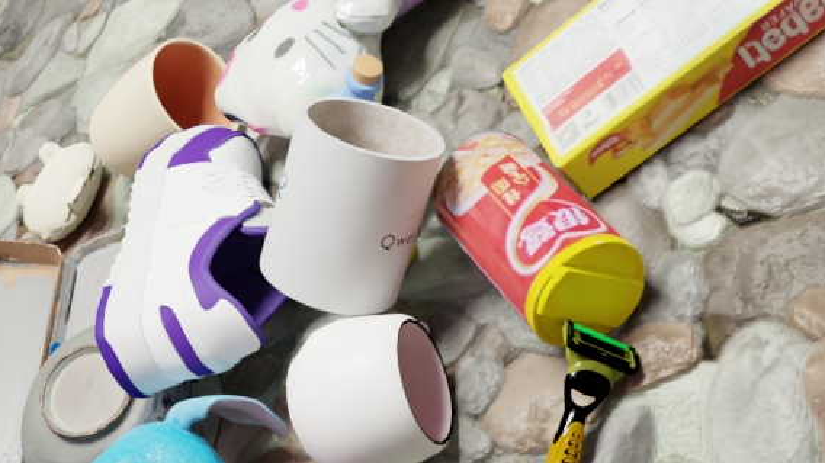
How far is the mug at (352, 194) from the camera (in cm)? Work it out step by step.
Endpoints: (381, 103), (311, 307)
Actual span ~ 12.5 cm
Span in the image = sqrt((381 - 311)**2 + (307 - 103)**2) = 216 px
Focal length ~ 1330 px
Depth = focal length * actual span / span in the image = 1330 * 12.5 / 216 = 77.0 cm
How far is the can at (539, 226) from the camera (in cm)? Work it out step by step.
Endpoints: (451, 155), (622, 325)
Actual span ~ 13.2 cm
Span in the image = sqrt((622 - 451)**2 + (325 - 155)**2) = 241 px
Depth = focal length * actual span / span in the image = 1330 * 13.2 / 241 = 72.8 cm
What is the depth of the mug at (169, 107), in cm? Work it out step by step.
Endpoints: (88, 135), (223, 69)
Actual span ~ 11.5 cm
Span in the image = sqrt((223 - 88)**2 + (135 - 69)**2) = 150 px
Depth = focal length * actual span / span in the image = 1330 * 11.5 / 150 = 102.0 cm
